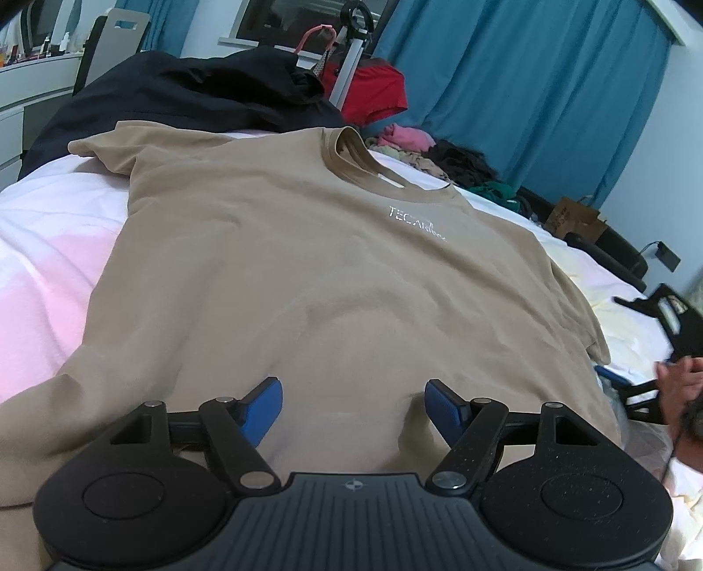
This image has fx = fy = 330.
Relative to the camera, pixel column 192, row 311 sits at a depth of 15.6 centimeters.
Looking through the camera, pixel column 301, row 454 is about 12.3 centimeters away.
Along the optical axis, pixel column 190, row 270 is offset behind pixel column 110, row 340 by 4.7 centimeters.
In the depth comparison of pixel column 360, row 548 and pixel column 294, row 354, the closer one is pixel column 360, row 548.
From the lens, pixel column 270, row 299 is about 17.8 centimeters away.
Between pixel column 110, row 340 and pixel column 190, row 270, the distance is 6.4 centimeters.
